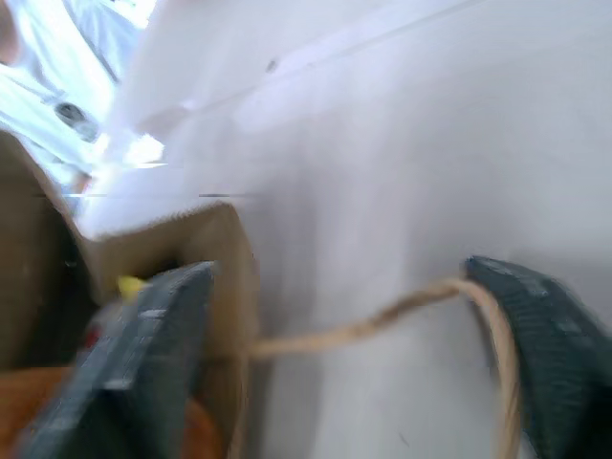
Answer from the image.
the depth at the surface at (282, 195)? In cm, please. Return JSON.
Answer:
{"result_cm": 19}
I'd like to know the distance between the surface at (365, 34) and the surface at (497, 297). In cm, please. Return JSON.
Answer:
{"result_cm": 15}
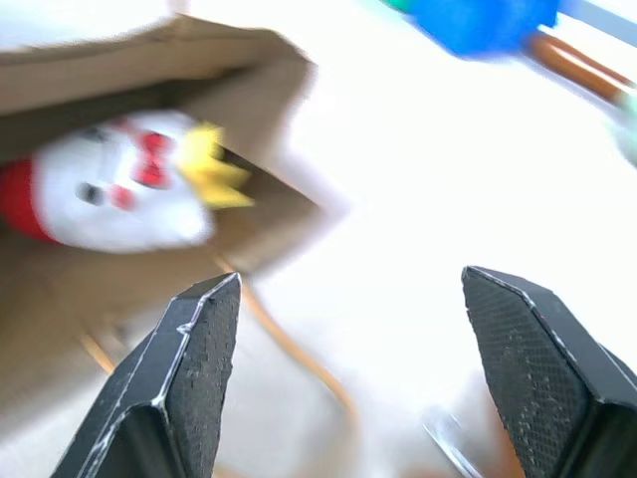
the depth at the surface at (124, 180)? In cm, please. Return JSON.
Answer:
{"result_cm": 17}
I'd like to know the distance between the surface at (313, 295) and the surface at (297, 229). In cm, please. Return JSON.
Answer:
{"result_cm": 4}
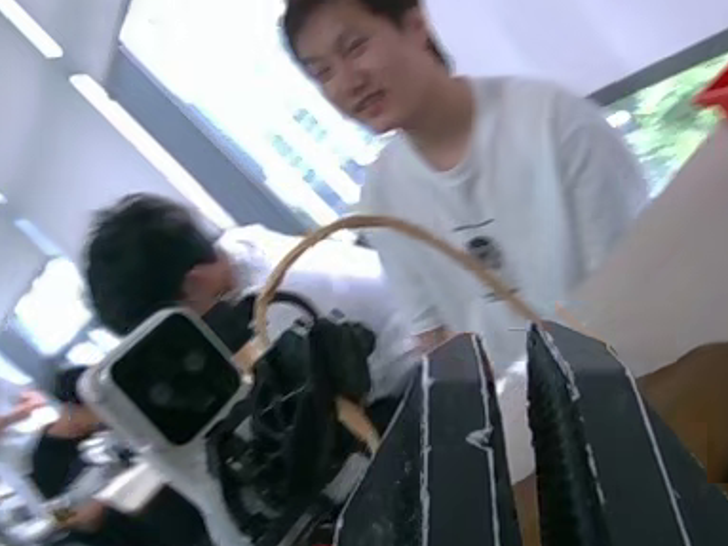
the depth at the surface at (559, 225)? In cm, please. Return JSON.
Answer:
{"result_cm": 88}
I'd like to know the distance between the surface at (483, 124) and the surface at (409, 122). In cm, please. Return JSON.
Answer:
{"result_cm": 9}
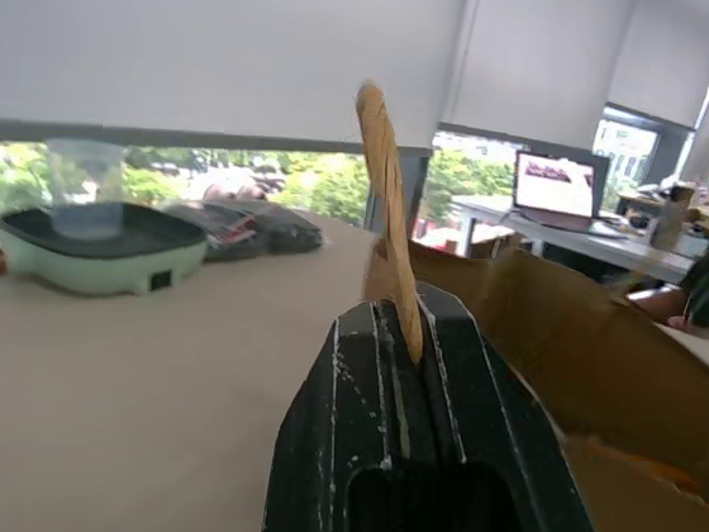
the depth at the surface at (595, 203)? In cm, please. Return JSON.
Answer:
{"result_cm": 158}
